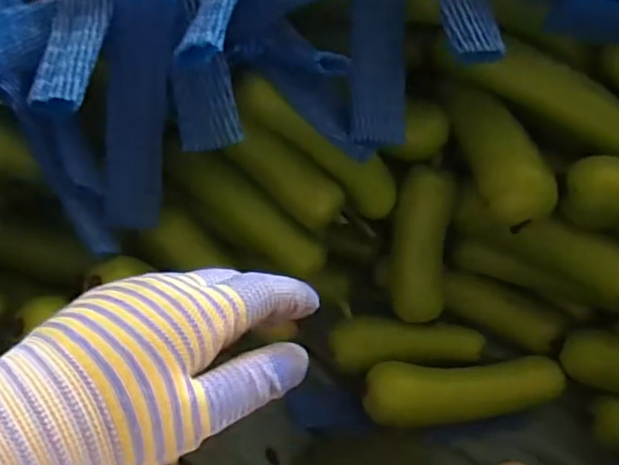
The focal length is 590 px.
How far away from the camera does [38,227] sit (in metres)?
0.686

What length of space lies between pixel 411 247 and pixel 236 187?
0.208 metres

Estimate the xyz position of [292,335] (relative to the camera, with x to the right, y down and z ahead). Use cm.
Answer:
(-2.2, 12.7, 70.7)

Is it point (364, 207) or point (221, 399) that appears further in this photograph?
point (364, 207)

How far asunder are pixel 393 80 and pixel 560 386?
39.6cm

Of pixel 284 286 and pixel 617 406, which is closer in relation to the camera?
pixel 284 286

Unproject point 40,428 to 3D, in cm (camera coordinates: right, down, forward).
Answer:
(-9.0, 6.6, 18.7)

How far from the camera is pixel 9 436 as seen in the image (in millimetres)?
183

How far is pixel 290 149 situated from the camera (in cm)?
62.4

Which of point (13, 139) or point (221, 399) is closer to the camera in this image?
point (221, 399)

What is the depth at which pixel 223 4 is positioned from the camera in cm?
47.1

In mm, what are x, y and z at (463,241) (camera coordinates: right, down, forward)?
(178, 12, 698)

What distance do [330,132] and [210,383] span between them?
386 mm

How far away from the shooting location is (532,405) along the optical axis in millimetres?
682

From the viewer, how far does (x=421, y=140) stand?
66.1 cm

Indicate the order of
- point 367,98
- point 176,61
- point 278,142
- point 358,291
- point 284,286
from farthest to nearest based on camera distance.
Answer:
point 358,291
point 278,142
point 367,98
point 176,61
point 284,286

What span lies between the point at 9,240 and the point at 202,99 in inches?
13.37

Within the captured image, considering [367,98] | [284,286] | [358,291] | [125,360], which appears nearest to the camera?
[125,360]

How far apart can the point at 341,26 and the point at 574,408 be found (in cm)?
49.8

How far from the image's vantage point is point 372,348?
0.684 meters

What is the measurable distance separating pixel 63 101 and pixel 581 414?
63.4 centimetres

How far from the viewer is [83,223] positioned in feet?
1.780

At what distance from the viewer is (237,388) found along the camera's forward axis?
225 millimetres
